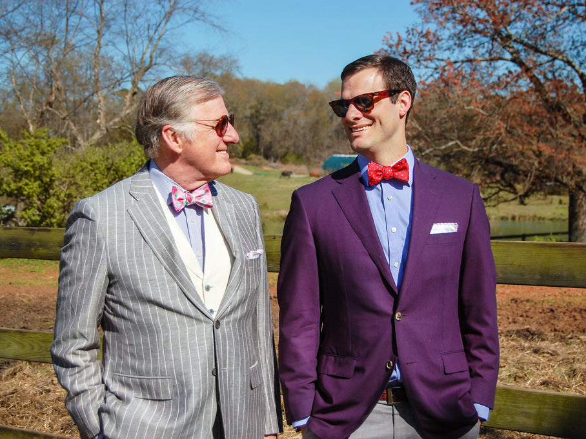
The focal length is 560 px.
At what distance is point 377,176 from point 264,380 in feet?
2.94

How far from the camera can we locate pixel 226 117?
212cm

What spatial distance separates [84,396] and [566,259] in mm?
1975

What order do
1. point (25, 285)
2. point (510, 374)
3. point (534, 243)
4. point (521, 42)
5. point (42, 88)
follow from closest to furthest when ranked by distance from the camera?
point (534, 243) < point (510, 374) < point (25, 285) < point (521, 42) < point (42, 88)

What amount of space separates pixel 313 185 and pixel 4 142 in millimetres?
10496

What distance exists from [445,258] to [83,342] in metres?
1.29

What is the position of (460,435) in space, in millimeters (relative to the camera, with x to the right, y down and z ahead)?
(579, 748, 1931)

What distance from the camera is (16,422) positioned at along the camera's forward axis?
3643 mm

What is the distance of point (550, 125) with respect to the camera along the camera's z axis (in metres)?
9.98

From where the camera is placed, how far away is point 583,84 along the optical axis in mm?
10175

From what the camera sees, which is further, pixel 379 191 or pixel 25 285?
pixel 25 285

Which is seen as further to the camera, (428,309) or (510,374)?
(510,374)

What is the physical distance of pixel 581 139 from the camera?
990 cm

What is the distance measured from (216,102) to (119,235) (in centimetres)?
61

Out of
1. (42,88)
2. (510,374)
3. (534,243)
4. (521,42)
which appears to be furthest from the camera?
(42,88)

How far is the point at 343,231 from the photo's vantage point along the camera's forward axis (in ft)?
6.56

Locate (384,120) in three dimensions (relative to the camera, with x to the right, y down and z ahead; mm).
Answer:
(345, -375, 2109)

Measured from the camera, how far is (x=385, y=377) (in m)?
1.88

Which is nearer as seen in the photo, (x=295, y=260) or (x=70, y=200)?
(x=295, y=260)

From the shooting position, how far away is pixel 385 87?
2.10m

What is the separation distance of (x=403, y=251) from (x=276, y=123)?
73.4 metres

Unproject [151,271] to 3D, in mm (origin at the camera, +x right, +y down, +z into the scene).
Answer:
(-485, 178, 1925)

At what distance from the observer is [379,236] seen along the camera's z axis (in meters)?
2.03
